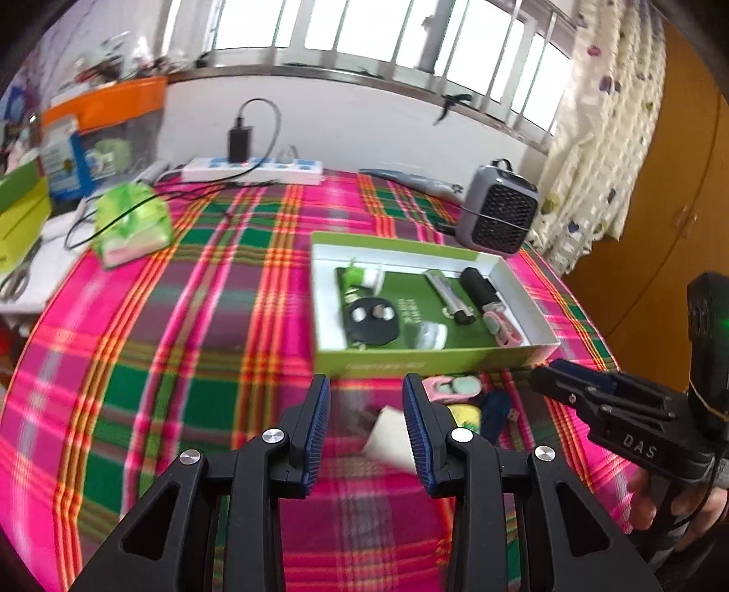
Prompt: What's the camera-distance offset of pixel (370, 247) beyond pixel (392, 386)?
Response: 8.5cm.

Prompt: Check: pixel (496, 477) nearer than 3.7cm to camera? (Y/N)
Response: N.

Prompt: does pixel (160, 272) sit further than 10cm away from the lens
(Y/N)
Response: Y.

